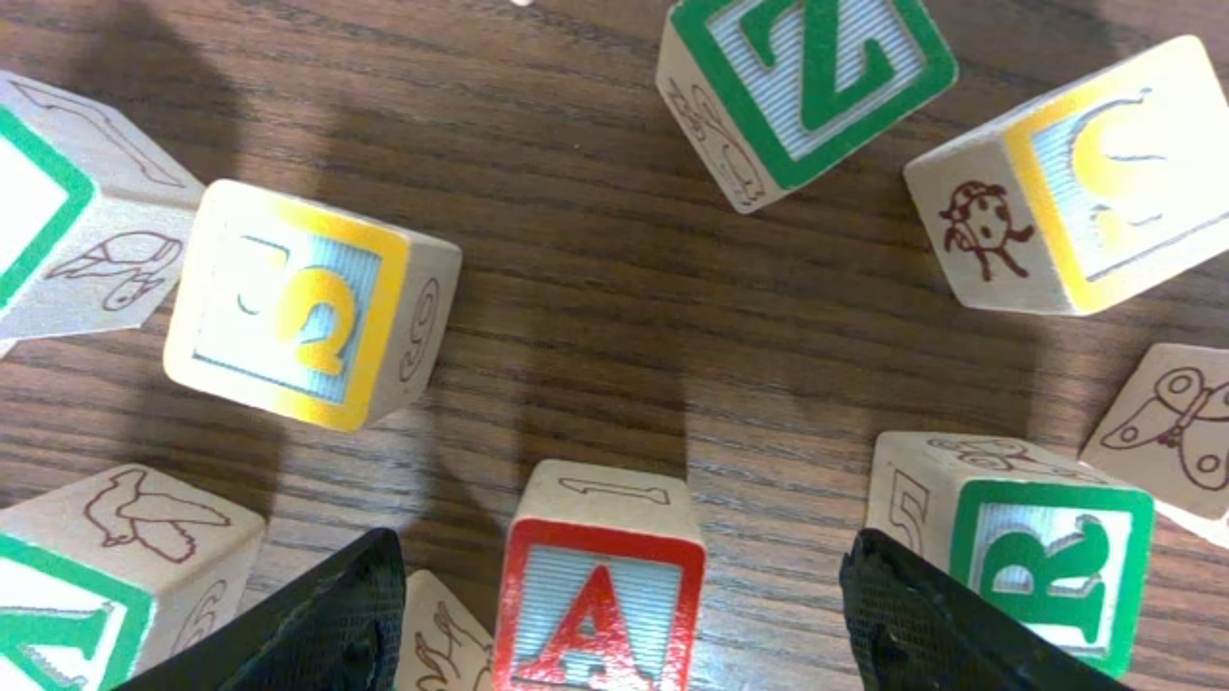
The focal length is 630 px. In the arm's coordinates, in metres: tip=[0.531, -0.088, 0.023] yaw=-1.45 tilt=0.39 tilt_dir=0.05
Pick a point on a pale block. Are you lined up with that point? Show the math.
Pale block: at (1072, 204)
Spot straight below the gripper: (613, 566)
Error right in the image ~ 0.063 m
Error up in the image ~ 0.055 m
Image right, in the arm's axes = (cos(yaw), sin(yaw)) = (cos(-1.45), sin(-1.45)) = (0.121, -0.993)
Image up, in the arm's axes = (-sin(yaw), cos(yaw)) = (0.993, 0.121)
Move = error right * image right + error up * image up = 0.063 * (0.121, -0.993) + 0.055 * (0.993, 0.121) = (0.062, -0.056) m
Goal = tip + move = (0.531, -0.088) + (0.062, -0.056) = (0.593, -0.144) m
Length of the move = sqrt(0.062**2 + (-0.056)**2) = 0.084 m
Lined up (within 0.02 m)? 0.084 >= 0.02, so no
